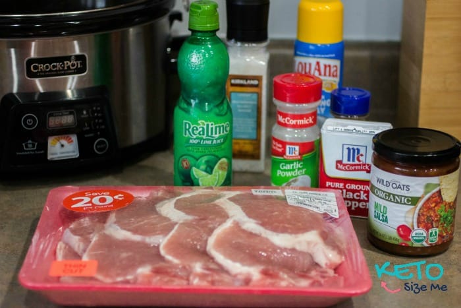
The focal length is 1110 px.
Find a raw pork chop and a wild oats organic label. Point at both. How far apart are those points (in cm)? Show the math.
Raw pork chop: pixel (263, 258), depth ≈ 102.1 cm
Wild oats organic label: pixel (409, 210), depth ≈ 107.9 cm
Gap across the image ≈ 15.0 cm
Depth gap = 107.9 − 102.1 = 5.8 cm
Straight-line distance = √(gap across the image² + depth gap²) = √(15.0² + 5.8²) = 16.1 cm
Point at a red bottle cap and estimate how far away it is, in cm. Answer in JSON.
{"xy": [298, 88], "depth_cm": 115.8}
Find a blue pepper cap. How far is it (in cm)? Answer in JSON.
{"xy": [350, 101], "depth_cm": 119.7}
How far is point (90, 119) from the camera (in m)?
1.23
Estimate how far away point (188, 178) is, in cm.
119.4
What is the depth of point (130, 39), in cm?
124.1
